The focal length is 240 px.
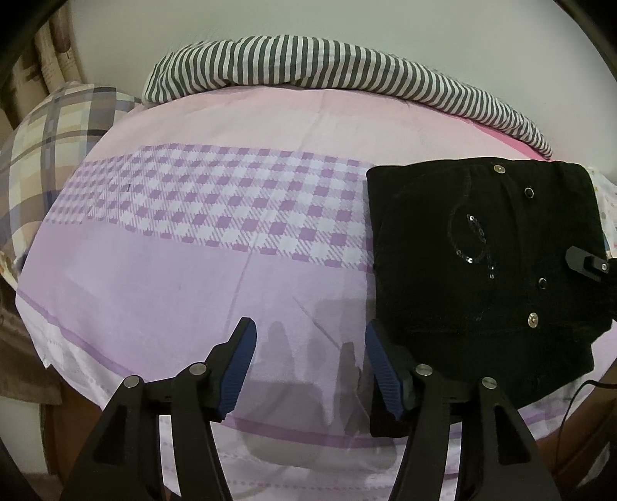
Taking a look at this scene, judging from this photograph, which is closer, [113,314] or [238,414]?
[238,414]

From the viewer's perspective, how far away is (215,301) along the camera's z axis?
0.523ft

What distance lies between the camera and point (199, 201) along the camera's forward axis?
205 mm

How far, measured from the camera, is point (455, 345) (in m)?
0.110

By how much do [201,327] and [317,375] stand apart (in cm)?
8.5

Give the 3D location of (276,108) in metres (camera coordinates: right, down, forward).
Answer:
(-0.048, -0.228, 0.304)

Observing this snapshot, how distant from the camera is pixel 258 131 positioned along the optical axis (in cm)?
26.7

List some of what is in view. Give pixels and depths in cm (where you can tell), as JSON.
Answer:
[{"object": "plaid pillow", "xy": [50, 147]}, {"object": "black pants", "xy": [482, 266]}, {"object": "grey striped blanket", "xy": [328, 66], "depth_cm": 30.1}]

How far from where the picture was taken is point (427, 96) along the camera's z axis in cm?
33.4

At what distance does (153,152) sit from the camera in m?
0.249

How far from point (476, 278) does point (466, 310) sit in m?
0.022

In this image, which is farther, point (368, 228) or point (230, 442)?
point (368, 228)

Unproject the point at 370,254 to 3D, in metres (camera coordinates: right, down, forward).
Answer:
(0.049, -0.004, 0.185)

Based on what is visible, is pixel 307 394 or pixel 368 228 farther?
pixel 368 228

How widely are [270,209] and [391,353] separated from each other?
0.156 meters

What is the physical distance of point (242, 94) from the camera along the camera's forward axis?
327 millimetres

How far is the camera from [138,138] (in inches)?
10.84

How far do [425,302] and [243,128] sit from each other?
28.9 cm
